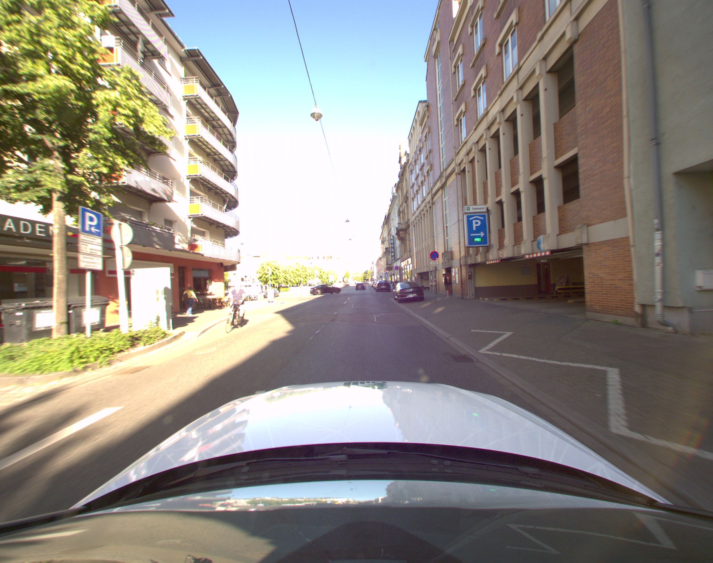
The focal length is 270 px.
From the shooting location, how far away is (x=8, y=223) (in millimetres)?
8477

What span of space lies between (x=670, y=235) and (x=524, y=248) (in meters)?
4.82

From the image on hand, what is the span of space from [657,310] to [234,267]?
27403mm

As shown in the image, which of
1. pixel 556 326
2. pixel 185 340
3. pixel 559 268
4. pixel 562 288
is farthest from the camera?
pixel 559 268

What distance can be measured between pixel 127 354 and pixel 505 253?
1327 centimetres

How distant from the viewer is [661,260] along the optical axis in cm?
556

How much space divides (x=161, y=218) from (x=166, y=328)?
11529 mm

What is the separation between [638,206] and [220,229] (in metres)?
25.5

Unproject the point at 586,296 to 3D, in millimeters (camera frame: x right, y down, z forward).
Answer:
(6446, 468, 7653)

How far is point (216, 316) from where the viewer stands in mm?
15116

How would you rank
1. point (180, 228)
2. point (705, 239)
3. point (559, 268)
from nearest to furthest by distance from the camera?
point (705, 239) → point (559, 268) → point (180, 228)

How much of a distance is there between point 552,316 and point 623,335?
303 cm

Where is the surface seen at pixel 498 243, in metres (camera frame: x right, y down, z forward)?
(6.58, -1.72, 12.79)

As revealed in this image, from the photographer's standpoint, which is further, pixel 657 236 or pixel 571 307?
pixel 571 307

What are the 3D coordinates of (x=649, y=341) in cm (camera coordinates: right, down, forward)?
(556, 117, 516)

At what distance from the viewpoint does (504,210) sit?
11608 mm

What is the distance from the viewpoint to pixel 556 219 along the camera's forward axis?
8878 millimetres

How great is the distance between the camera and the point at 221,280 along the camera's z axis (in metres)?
23.2

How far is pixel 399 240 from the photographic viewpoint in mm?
41561

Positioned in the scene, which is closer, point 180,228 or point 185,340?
point 185,340

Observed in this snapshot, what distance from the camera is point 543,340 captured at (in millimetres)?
5954

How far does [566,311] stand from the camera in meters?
9.18

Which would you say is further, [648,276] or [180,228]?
[180,228]
